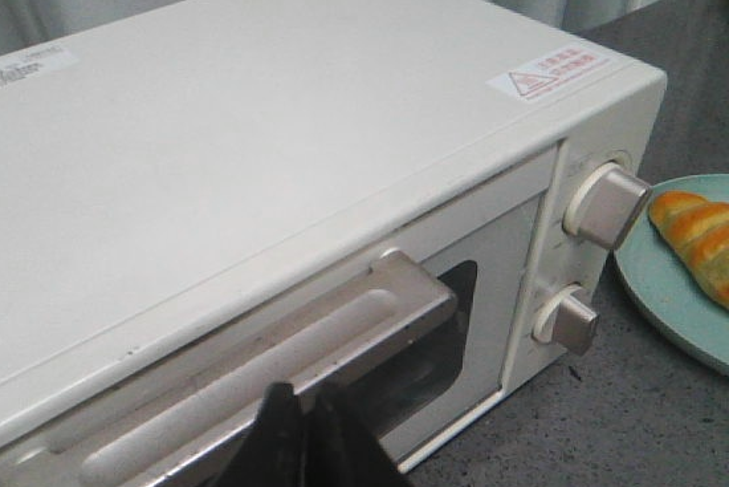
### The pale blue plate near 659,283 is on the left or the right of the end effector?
right

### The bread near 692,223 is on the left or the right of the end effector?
right

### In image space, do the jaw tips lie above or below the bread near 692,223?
below

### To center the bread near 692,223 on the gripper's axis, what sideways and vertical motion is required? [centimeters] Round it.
right 27; down 7

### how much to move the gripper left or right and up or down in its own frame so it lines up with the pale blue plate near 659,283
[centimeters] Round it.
right 24; down 11

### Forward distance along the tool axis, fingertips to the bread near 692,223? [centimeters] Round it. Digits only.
32

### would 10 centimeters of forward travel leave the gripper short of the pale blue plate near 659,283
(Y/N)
Y

